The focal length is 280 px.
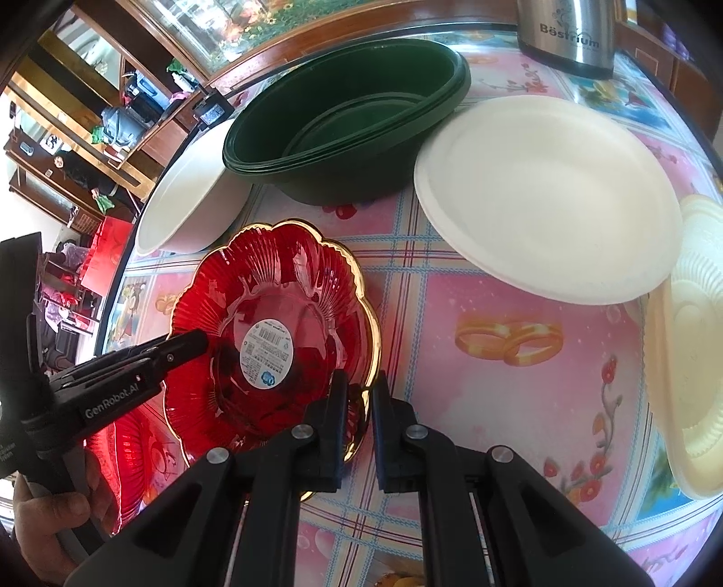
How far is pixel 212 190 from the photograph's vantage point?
6.30 inches

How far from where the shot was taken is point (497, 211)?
4.77 inches

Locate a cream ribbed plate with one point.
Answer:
(690, 384)

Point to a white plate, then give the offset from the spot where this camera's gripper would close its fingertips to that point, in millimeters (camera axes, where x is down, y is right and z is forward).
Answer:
(546, 193), offset (-97, 101, -12)

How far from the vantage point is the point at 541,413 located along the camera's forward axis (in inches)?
3.86

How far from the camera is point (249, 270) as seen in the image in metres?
0.169

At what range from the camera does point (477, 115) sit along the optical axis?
0.364 feet

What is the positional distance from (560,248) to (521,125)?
6.9cm

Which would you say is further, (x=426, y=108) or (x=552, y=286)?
(x=426, y=108)

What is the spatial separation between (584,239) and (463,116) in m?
0.090

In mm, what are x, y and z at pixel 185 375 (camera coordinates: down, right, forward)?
(47, -118, 159)

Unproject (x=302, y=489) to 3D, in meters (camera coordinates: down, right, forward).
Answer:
(0.053, -0.016, 0.066)

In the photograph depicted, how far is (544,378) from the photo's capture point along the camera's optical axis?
0.102 m

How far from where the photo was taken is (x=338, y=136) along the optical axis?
20.5 centimetres

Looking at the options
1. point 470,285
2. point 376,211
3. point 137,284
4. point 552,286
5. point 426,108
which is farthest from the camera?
point 137,284

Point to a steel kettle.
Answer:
(568, 32)

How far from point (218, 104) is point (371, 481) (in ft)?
1.726

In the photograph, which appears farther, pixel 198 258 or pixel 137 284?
pixel 137 284

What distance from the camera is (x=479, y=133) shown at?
0.110 meters

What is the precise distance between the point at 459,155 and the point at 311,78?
0.571ft
